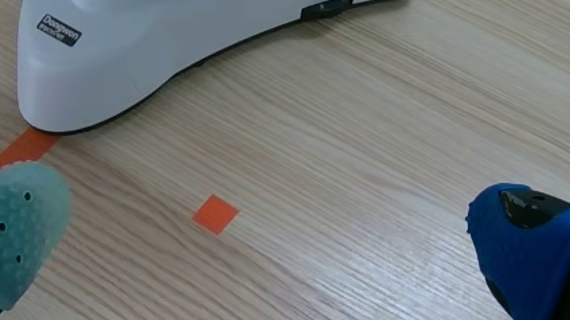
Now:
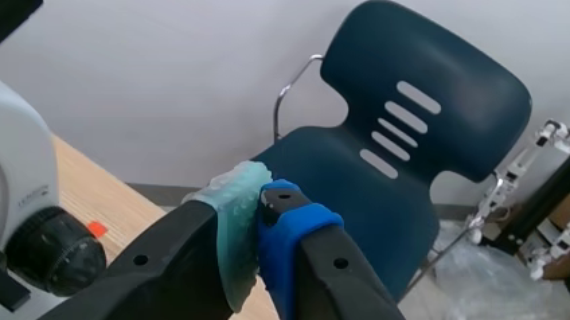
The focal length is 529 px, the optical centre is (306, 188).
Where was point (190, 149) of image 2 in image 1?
out of view
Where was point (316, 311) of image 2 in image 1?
on the gripper
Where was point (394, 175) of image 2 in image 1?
out of view
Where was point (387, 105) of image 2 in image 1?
out of view
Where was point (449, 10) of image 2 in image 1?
out of view
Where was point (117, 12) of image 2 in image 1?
out of view
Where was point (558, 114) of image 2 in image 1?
out of view
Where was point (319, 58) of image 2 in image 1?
out of view
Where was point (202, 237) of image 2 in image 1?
on the gripper
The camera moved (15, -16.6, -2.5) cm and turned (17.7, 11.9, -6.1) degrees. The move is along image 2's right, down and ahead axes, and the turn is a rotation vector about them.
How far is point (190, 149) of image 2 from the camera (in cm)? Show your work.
In image 1: out of view, so can't triangulate
Depth by eye ≈ 144.3 cm
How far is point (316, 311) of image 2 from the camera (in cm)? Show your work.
In image 1: it moves with the camera, so can't triangulate
Depth by eye ≈ 8.8 cm
